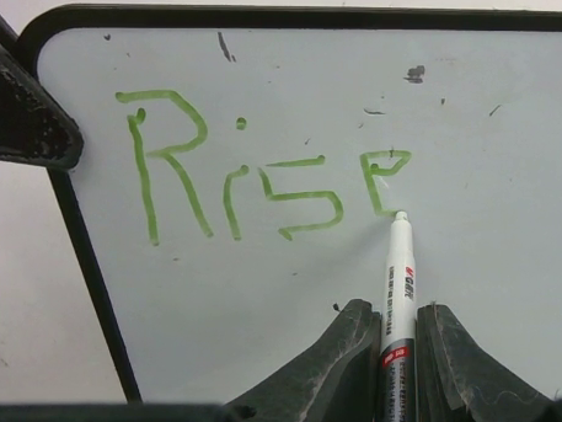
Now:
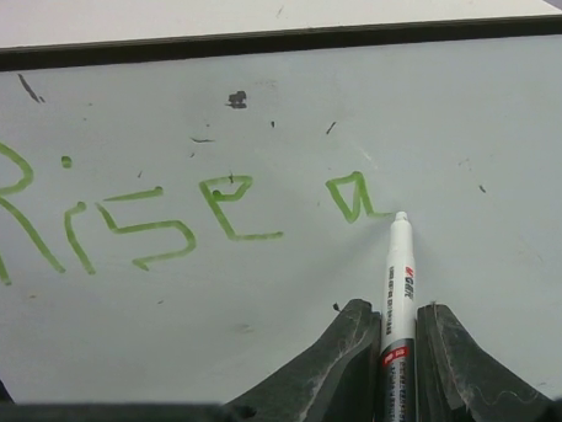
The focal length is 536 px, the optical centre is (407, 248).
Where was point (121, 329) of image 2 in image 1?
[251, 298]
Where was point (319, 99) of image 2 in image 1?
[490, 80]
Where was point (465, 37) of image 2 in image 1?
out of view
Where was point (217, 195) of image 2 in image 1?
[374, 168]
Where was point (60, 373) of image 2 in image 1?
[182, 340]
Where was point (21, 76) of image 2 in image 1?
[220, 35]
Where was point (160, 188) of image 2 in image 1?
[322, 157]
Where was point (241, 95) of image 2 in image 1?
[420, 70]
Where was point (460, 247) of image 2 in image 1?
out of view
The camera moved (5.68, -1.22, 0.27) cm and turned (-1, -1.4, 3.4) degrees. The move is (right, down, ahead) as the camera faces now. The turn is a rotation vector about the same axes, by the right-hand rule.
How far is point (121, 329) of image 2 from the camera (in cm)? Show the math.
Match in image 1: (251, 298)
Lens distortion: small
With the camera's turn undone = (251, 298) rotated by (1, 1.4, -3.4) degrees = (268, 297)
Shift in x = 268 - 121 = 147 px
Pixels from centre = 268 - 407 = -139 px
Depth = (focal length * move right - pixels from centre * move ahead) / shift = (536 * 5.68 - (-139) * 0.27) / 147 = (3044.48 - (-37.53)) / 147 = 3082.01 / 147 = 21.0 cm
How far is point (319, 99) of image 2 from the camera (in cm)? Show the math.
Match in image 1: (490, 80)
Lens distortion: small
With the camera's turn undone = (490, 80) rotated by (1, 1.4, -3.4) degrees = (493, 64)
Shift in x = 493 - 319 = 174 px
Pixels from centre = 493 - 407 = 86 px
Depth = (focal length * move right - pixels from centre * move ahead) / shift = (536 * 5.68 - 86 * 0.27) / 174 = (3044.48 - 23.22) / 174 = 3021.26 / 174 = 17.4 cm
